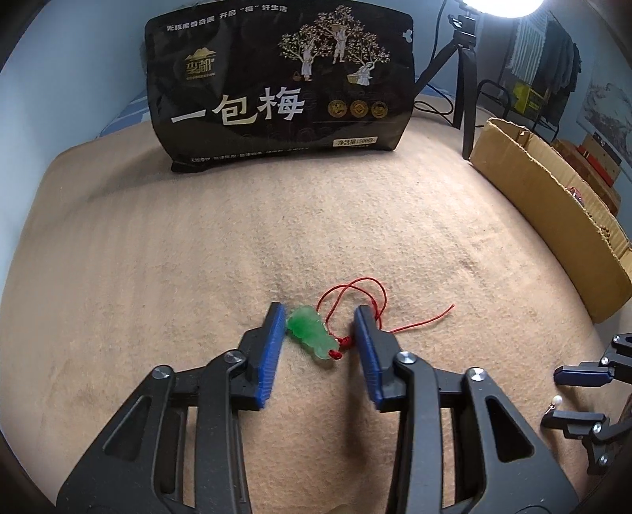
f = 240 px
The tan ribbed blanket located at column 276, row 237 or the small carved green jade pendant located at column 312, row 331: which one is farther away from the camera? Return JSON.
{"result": "tan ribbed blanket"}
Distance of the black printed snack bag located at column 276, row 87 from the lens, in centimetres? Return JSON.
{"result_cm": 16.3}
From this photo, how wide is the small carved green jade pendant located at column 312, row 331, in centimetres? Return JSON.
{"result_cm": 1.5}
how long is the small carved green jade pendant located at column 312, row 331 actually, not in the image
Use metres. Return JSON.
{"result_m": 0.027}
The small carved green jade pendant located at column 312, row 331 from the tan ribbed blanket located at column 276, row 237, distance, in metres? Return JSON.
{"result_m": 0.064}
